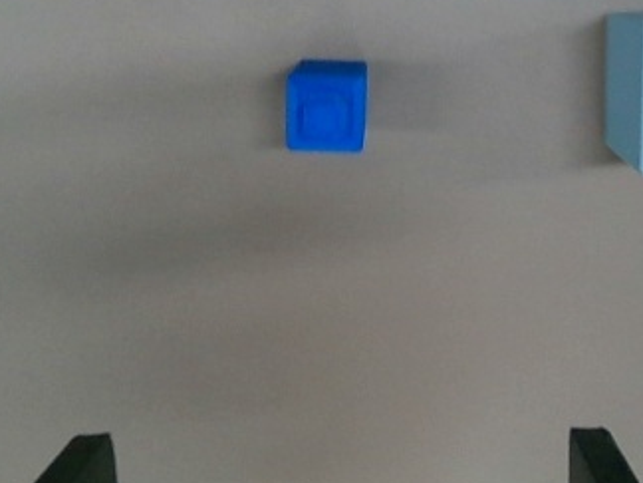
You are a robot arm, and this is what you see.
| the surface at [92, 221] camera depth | 553 millimetres. |
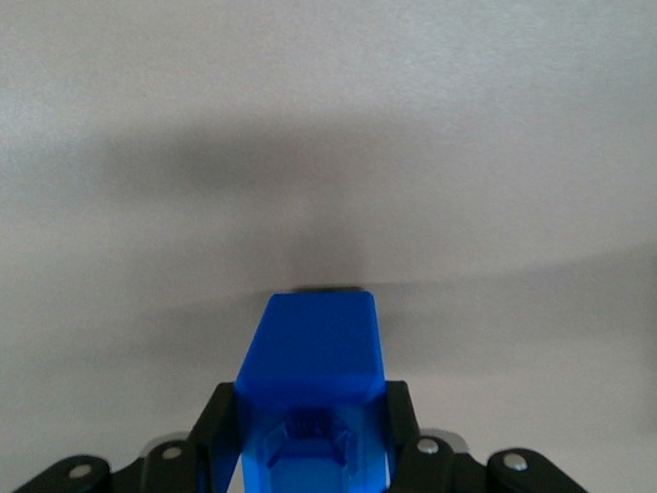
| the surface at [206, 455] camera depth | 117 millimetres. |
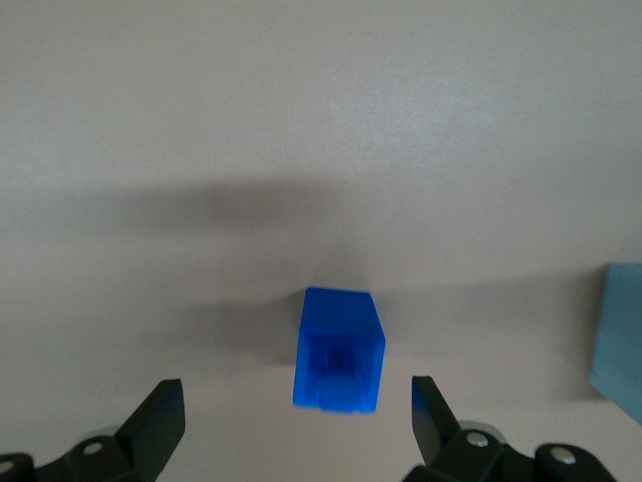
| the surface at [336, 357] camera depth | 197 millimetres. |
